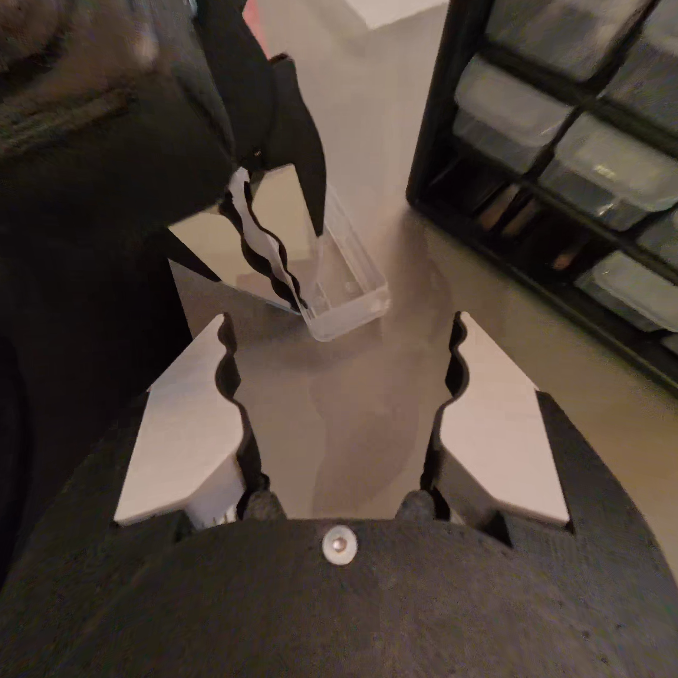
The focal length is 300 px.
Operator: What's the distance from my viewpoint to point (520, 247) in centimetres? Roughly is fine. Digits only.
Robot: 21
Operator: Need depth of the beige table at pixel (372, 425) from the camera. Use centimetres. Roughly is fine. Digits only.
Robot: 20
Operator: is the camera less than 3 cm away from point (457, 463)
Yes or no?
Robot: no
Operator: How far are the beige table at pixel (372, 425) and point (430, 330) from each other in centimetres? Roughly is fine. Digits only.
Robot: 8
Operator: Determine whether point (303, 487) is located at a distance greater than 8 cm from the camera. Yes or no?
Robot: yes
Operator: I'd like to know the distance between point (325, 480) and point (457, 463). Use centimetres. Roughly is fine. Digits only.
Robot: 14
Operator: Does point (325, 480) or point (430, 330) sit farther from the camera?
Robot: point (430, 330)
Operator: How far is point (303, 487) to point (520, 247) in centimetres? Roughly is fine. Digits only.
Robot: 22
